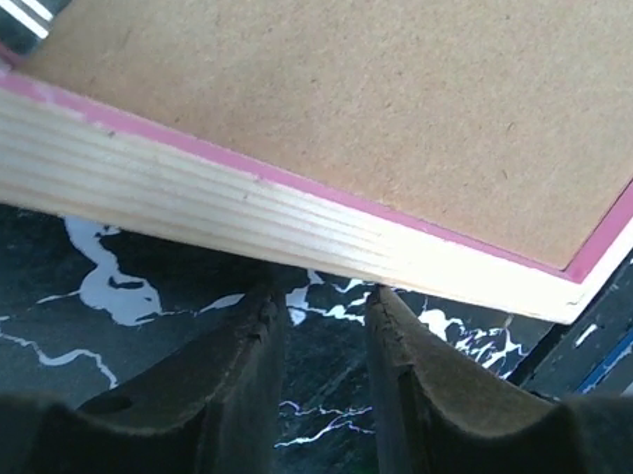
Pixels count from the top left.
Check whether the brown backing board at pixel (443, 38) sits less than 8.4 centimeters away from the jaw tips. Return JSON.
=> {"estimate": true}
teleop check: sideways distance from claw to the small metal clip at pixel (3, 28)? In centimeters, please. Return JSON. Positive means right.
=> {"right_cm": -4.3}
